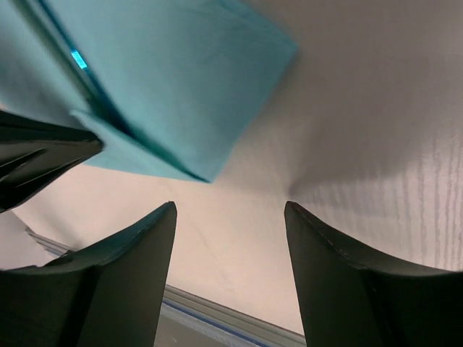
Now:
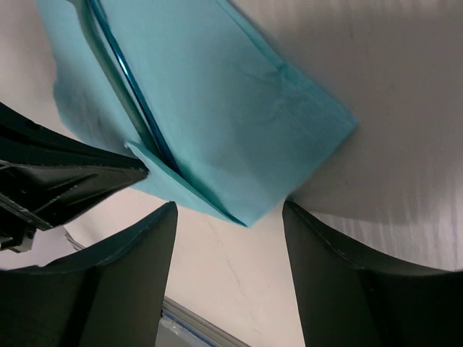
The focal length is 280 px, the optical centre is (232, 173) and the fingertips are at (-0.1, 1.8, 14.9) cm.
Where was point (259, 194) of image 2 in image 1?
[214, 142]
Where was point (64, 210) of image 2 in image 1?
[14, 191]
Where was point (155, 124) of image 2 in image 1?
[101, 87]
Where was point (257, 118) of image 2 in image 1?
[200, 56]
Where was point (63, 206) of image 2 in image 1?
[12, 187]
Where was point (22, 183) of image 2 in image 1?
out of view
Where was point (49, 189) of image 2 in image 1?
out of view
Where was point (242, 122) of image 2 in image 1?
[186, 65]
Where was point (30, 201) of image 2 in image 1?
out of view
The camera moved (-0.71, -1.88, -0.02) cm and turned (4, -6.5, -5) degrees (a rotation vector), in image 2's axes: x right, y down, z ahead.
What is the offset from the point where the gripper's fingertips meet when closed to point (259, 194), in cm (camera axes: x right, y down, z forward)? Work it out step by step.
Same point in image 1: (214, 142)
Lens distortion: small
Without the rotation = (214, 142) rotated by (-4, 6.5, 5) degrees = (248, 162)
Disparity in y = 162 - 194 = -32 px
Pixels from centre = 162 - 173 = -11 px
Depth = (focal length * move down - pixels from centre * move ahead) / disparity = (280 * (-1.88) - (-11) * (-0.02)) / (-32) = (-526.4 - 0.22) / (-32) = -526.62 / (-32) = 16.5 cm
Right of the camera = (x - centre x) * depth / focal length = (259 - 232) * 16.5 / 280 = 1.6 cm
Down from the camera = (y - centre y) * depth / focal length = (194 - 173) * 16.5 / 280 = 1.2 cm
From the fingertips = (right, down, depth) - fingertips = (1.6, 1.2, 16.5) - (-0.1, 1.8, 14.9) = (1.7, -0.6, 1.6) cm
Is that point where the fingertips would close? maybe
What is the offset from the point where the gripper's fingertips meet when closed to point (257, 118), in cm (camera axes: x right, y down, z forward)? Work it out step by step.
Same point in image 1: (200, 56)
Lens distortion: small
Without the rotation = (200, 56) rotated by (-4, 6.5, 5) degrees = (241, 78)
Disparity in y = 78 - 118 = -40 px
Pixels from centre = 78 - 173 = -95 px
Depth = (focal length * move down - pixels from centre * move ahead) / disparity = (280 * (-1.88) - (-95) * (-0.02)) / (-40) = (-526.4 - 1.9) / (-40) = -528.3 / (-40) = 13.2 cm
Right of the camera = (x - centre x) * depth / focal length = (257 - 232) * 13.2 / 280 = 1.2 cm
Down from the camera = (y - centre y) * depth / focal length = (118 - 173) * 13.2 / 280 = -2.6 cm
From the fingertips = (right, down, depth) - fingertips = (1.2, -2.6, 13.2) - (-0.1, 1.8, 14.9) = (1.3, -4.4, -1.7) cm
Is that point where the fingertips would close? no
